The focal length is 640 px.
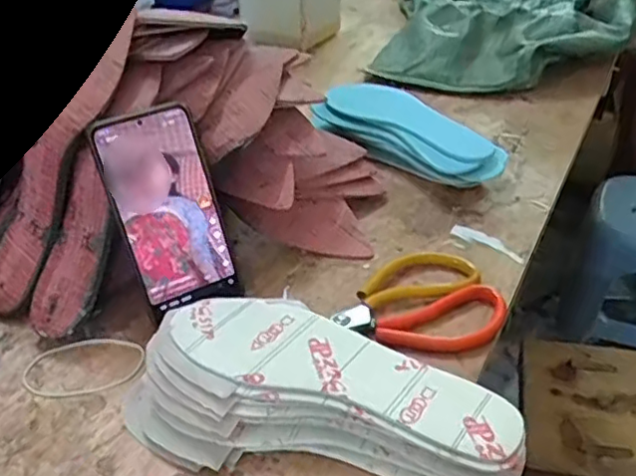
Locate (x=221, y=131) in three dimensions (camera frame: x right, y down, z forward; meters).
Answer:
(-0.080, -0.088, 0.532)

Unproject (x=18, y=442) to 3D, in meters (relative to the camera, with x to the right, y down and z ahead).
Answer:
(-0.199, 0.136, 0.427)

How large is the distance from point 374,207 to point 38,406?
0.337 metres

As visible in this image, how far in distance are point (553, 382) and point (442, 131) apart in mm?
335

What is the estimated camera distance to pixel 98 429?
16.93 inches

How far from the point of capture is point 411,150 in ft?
2.120

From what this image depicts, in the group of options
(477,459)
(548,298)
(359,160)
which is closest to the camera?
(477,459)

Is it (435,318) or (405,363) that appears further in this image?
(435,318)

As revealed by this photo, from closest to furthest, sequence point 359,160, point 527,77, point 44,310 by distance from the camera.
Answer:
point 44,310 → point 359,160 → point 527,77

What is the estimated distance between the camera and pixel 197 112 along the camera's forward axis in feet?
1.723

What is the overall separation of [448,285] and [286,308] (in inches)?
5.61

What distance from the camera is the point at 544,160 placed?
2.208 ft

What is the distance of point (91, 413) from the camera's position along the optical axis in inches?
17.37

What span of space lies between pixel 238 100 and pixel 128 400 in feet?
0.867

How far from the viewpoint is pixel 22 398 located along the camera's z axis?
45.6 cm

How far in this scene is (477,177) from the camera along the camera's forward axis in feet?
2.028

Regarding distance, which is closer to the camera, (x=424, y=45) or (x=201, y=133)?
(x=201, y=133)

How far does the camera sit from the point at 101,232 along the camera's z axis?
489mm

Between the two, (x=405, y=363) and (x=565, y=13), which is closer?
(x=405, y=363)

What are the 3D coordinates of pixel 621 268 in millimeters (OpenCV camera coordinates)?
(616, 62, 1301)

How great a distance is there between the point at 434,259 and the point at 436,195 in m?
0.113

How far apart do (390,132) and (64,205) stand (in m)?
0.330

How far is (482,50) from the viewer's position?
828 millimetres
